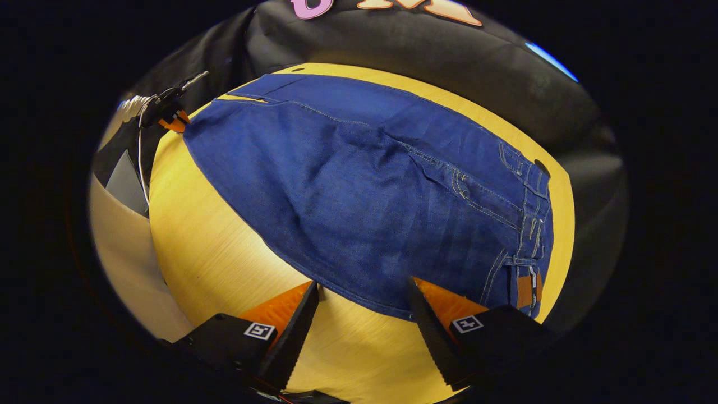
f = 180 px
distance from camera to point 328,329? 12.2 cm
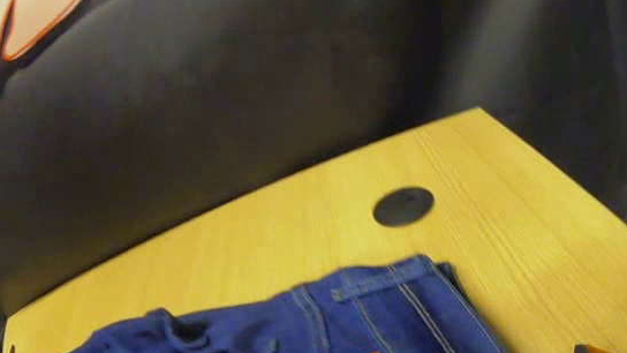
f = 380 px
distance from camera to point 303,60? 40.6 cm
